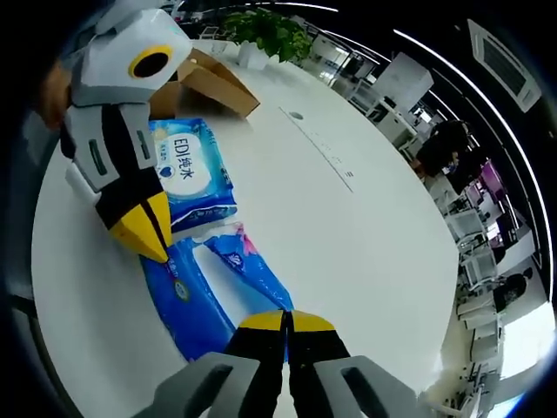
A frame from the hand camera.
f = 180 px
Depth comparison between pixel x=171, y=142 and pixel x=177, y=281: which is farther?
Pixel x=171, y=142.
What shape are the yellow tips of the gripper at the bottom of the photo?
Together they form a rounded, dome-like shape with a dark line down the middle.
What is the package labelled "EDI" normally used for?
Wiping and cleaning
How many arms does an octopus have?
An octopus has eight arms.
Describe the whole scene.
Two robot grippers with yellow tips are over a white table that holds blue packaging and an open cardboard box. A green plant stands near the far edge of the table. Behind it is a large indoor room with white furniture, people and long strip lights on a dark ceiling.
